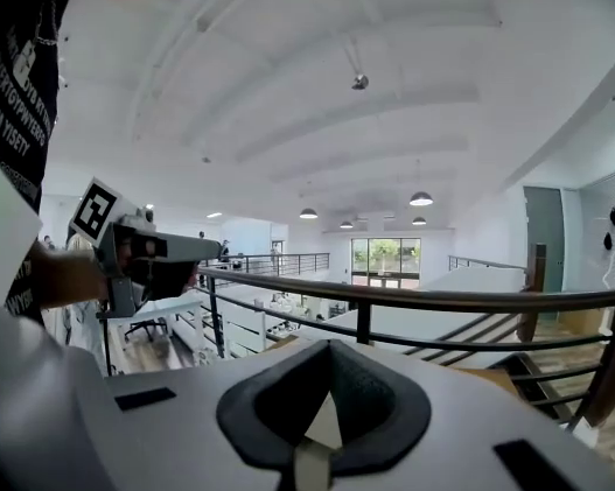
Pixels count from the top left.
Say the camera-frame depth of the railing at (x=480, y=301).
About 0.474 m.

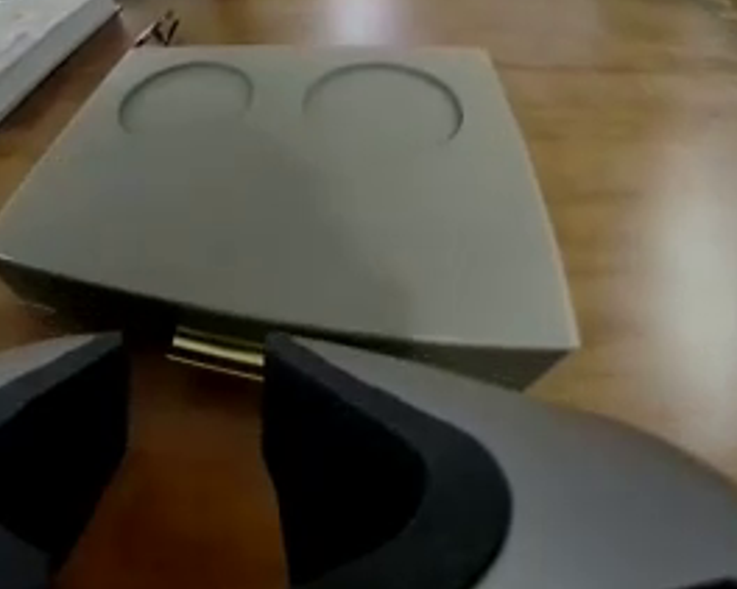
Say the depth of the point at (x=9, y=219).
About 0.147 m.

